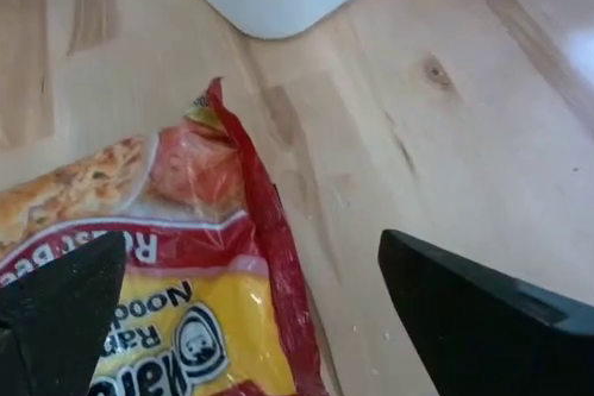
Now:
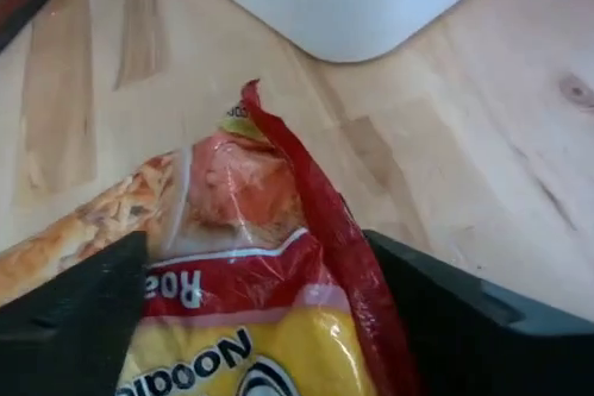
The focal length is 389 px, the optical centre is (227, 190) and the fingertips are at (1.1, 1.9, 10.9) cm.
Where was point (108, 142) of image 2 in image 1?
[65, 104]
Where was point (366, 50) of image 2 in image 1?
[286, 29]
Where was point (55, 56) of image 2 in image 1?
[10, 17]
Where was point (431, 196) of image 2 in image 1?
[322, 151]
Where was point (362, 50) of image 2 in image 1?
[283, 29]
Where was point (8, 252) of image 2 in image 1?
out of view
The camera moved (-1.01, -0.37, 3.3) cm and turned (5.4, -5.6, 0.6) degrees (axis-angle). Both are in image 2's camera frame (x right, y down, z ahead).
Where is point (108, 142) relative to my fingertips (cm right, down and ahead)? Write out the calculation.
Match in image 1: (65, 104)
Lens distortion: small
Corrected for the turn = (65, 104) rotated by (-5.4, 5.6, -0.6) degrees = (109, 145)
Parallax in y = 145 - 142 = 3 px, too small to triangulate
Estimated depth ~ 17.3 cm
Right of the camera = (x - centre x) * depth / focal length = (108 - 227) * 17.3 / 389 = -5.3 cm
Down from the camera = (y - centre y) * depth / focal length = (142 - 190) * 17.3 / 389 = -2.1 cm
Offset = (right, down, depth) - fingertips = (-5.3, -2.1, 17.3) - (1.1, 1.9, 10.9) = (-6.4, -4.0, 6.4) cm
If I closed now, would that point be between the fingertips? no
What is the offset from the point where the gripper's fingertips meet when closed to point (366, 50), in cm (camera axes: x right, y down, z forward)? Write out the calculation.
Match in image 1: (286, 29)
Lens distortion: small
Corrected for the turn = (286, 29) rotated by (-5.4, 5.6, -0.6) degrees = (321, 67)
Parallax in x = 321 - 366 = -45 px
Pixels from centre = 321 - 227 = 94 px
Depth = (focal length * move right - pixels from centre * move ahead) / parallax = (389 * (-1.01) - 94 * 3.3) / (-45) = (-392.89 - 310.2) / (-45) = -703.09 / (-45) = 15.6 cm
Right of the camera = (x - centre x) * depth / focal length = (366 - 227) * 15.6 / 389 = 5.6 cm
Down from the camera = (y - centre y) * depth / focal length = (50 - 190) * 15.6 / 389 = -5.6 cm
Offset = (right, down, depth) - fingertips = (5.6, -5.6, 15.6) - (1.1, 1.9, 10.9) = (4.5, -7.5, 4.7) cm
If I closed now, would that point be between the fingertips? no
